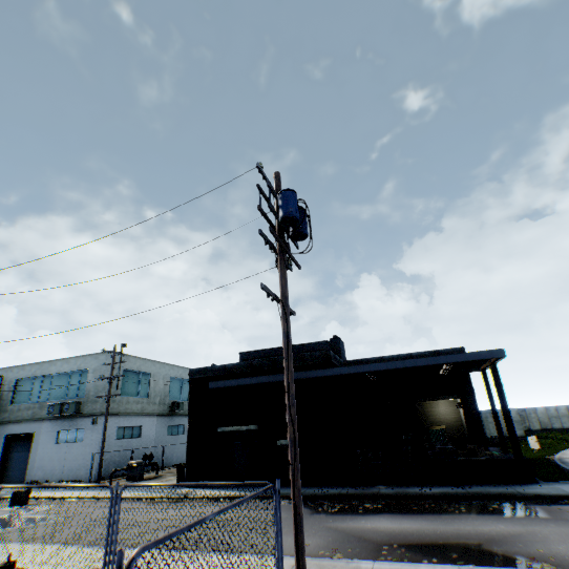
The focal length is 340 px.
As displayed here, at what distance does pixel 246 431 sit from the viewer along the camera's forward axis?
20.5 meters

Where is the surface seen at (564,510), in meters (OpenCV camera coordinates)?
(9.69, 7.89, 11.22)

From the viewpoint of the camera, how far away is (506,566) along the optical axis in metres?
7.43

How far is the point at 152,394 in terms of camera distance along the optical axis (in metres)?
32.3

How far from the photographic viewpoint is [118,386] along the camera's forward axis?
2848 cm

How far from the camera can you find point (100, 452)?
78.5 ft

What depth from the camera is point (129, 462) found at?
25576 mm

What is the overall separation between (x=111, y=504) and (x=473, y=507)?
12.7 m

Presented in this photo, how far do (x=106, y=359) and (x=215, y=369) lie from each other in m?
12.4

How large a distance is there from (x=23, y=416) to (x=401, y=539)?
33.3 meters

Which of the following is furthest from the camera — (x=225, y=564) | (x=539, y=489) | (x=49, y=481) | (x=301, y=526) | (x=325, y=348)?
(x=49, y=481)

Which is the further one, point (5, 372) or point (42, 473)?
point (5, 372)

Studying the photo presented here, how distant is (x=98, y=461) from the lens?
1009 inches

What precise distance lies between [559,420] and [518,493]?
41.9 metres

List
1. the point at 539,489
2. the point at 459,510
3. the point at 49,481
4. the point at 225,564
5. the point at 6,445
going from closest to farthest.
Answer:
1. the point at 225,564
2. the point at 459,510
3. the point at 539,489
4. the point at 49,481
5. the point at 6,445

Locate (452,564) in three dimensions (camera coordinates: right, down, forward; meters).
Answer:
(4.00, 6.69, 7.68)

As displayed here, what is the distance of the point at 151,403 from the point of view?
31.9 meters

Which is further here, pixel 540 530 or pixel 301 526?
pixel 540 530

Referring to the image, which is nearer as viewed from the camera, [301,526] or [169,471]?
[301,526]

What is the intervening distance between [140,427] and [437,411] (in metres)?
26.1

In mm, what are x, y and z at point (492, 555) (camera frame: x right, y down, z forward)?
(5178, 6783, 8027)

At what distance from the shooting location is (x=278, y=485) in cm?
600

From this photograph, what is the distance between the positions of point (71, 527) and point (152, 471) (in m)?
16.2
